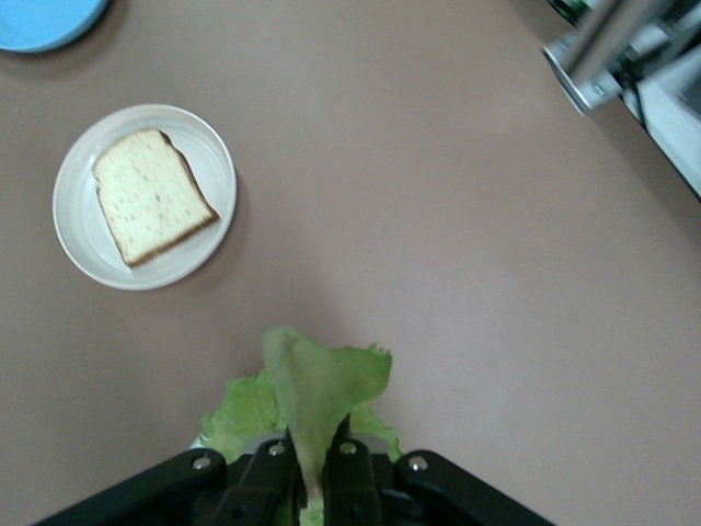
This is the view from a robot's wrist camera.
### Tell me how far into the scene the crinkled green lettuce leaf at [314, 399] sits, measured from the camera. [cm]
It's about 13 cm away.

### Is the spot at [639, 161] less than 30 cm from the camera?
No.

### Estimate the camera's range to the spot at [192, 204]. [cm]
It's roughly 44 cm from the lens.

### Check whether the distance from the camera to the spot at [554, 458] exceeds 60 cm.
No.

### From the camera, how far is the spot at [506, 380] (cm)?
Estimated at 40 cm.

